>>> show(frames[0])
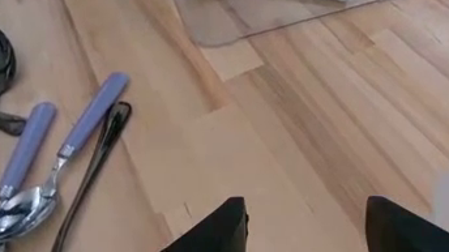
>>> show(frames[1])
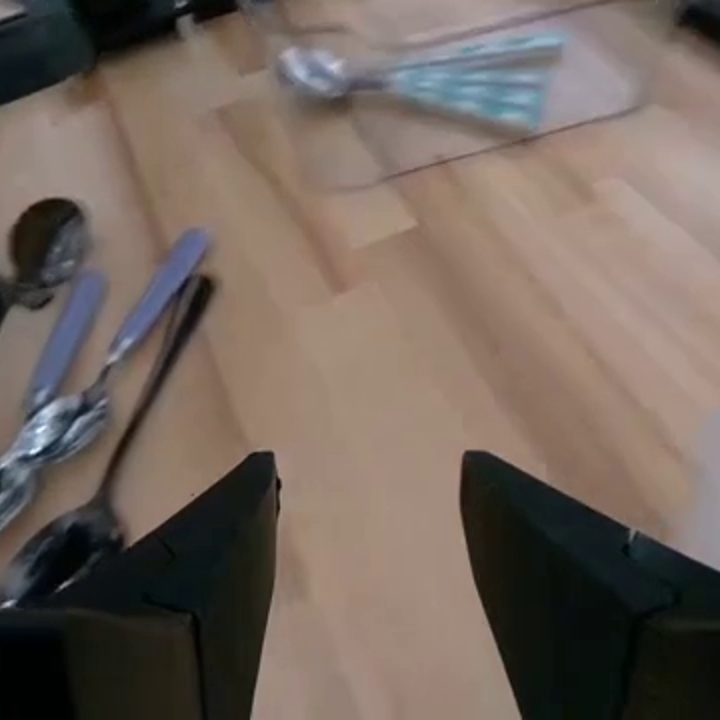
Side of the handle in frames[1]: left.
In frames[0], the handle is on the left.
